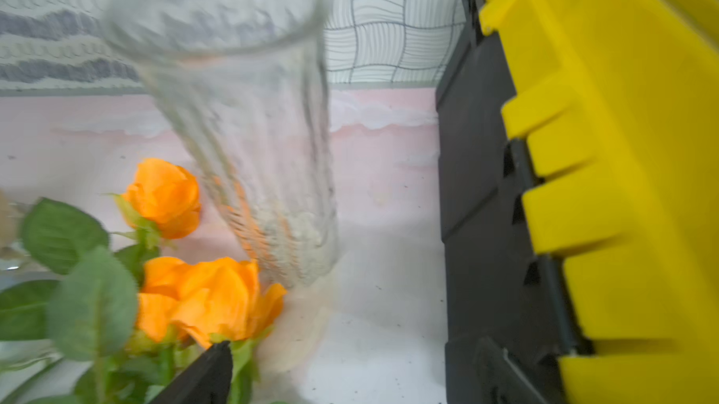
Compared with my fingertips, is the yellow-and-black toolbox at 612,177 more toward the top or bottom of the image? top
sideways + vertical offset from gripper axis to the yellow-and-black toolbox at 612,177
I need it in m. 0.087 m to the right, 0.055 m up
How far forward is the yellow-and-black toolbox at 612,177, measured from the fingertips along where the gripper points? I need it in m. 0.021 m
